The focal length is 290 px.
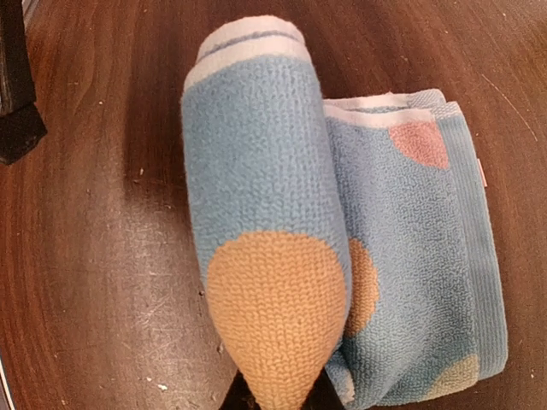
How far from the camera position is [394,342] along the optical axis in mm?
87

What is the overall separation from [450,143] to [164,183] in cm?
13.1

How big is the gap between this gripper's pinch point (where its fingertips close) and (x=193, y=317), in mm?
43

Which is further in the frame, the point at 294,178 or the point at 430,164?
the point at 430,164

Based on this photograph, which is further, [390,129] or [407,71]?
[407,71]

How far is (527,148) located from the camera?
128 mm

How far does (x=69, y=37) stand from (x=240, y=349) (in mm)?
235

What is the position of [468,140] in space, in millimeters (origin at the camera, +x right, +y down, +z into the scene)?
(89, -29, 113)

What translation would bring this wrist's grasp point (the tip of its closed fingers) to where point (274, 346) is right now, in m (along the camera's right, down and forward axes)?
(-0.002, -0.023, -0.034)

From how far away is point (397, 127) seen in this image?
0.114 m

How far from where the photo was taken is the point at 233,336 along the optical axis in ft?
0.201

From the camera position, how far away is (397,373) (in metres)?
0.086

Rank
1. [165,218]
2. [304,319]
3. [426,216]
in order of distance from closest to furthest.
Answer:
[304,319] → [426,216] → [165,218]

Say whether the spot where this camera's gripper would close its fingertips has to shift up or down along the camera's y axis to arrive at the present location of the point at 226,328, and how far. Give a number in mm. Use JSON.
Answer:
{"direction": "up", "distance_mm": 26}

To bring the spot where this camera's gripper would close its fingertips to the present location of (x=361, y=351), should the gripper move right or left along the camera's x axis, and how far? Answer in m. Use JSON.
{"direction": "right", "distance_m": 0.026}

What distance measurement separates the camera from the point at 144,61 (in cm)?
14.3

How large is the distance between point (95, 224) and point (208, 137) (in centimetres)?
9.8

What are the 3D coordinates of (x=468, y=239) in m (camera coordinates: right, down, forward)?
(0.079, 0.015, 0.101)

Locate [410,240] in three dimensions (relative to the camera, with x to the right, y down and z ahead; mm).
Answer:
(49, 14, 100)

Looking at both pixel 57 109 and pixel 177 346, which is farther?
pixel 57 109

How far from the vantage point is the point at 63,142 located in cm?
13.3

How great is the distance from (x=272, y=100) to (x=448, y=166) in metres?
0.089

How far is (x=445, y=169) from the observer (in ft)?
0.355

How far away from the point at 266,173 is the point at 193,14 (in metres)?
0.153

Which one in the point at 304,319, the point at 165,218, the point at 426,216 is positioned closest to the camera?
the point at 304,319

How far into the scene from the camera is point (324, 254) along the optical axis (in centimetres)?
6.2

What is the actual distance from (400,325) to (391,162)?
62mm
